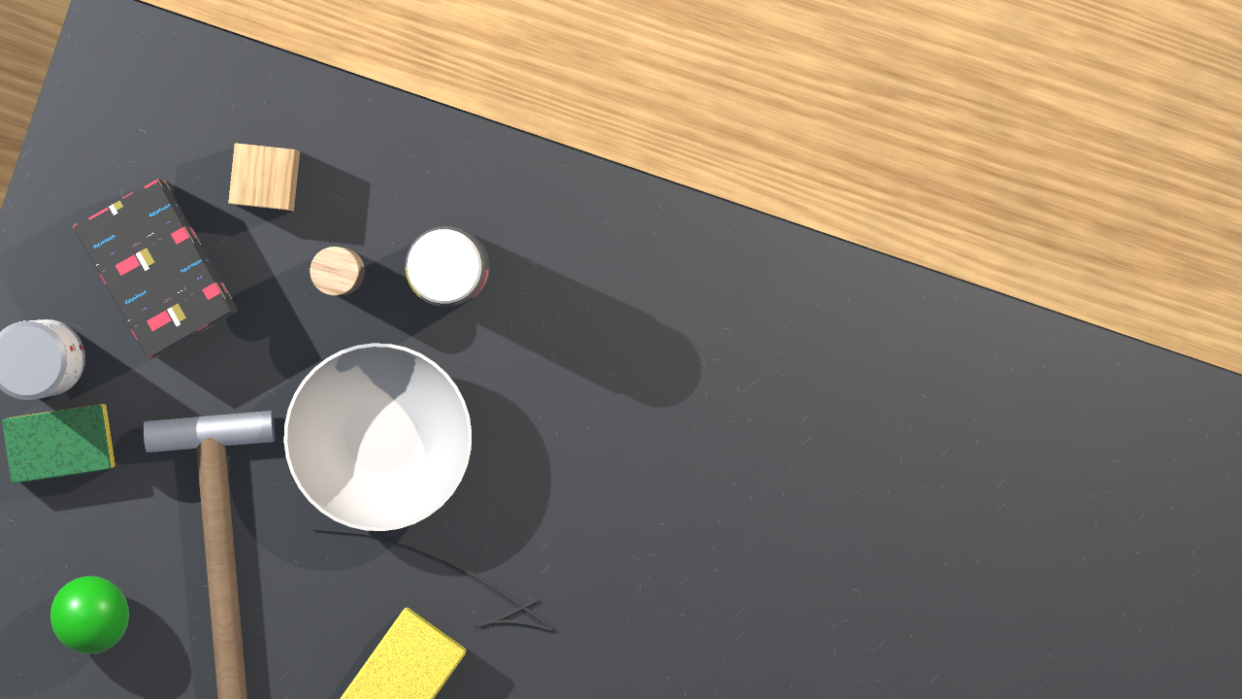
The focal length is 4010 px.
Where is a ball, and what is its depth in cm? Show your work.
Pixel: (89, 615)
Edges: (62, 587), (116, 642)
Apparent span = √((116 − 62)² + (642 − 587)²) = 77 px
Physical span ≈ 6.5 cm
Distance from the camera = focal length × physical span ÷ apparent span = 4010 × 6.5 ÷ 77 = 338.5 cm
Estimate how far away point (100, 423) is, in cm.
343.5
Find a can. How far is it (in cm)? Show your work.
Pixel: (40, 359)
Edges: (42, 319), (42, 397)
Apparent span = 397 − 319 = 78 px
Physical span ≈ 6.5 cm
Distance from the camera = focal length × physical span ÷ apparent span = 4010 × 6.5 ÷ 78 = 334.2 cm
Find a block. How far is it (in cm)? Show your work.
Pixel: (264, 177)
Edges: (232, 173), (296, 180)
Apparent span = √((296 − 232)² + (180 − 173)²) = 64 px
Physical span ≈ 5.4 cm
Distance from the camera = focal length × physical span ÷ apparent span = 4010 × 5.4 ÷ 64 = 338.3 cm
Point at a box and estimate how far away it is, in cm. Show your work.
Pixel: (155, 268)
Edges: (117, 201), (193, 335)
Apparent span = √((193 − 117)² + (335 − 201)²) = 154 px
Physical span ≈ 13.1 cm
Distance from the camera = focal length × physical span ÷ apparent span = 4010 × 13.1 ÷ 154 = 341.1 cm
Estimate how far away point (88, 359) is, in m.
3.468
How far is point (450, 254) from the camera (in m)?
3.336
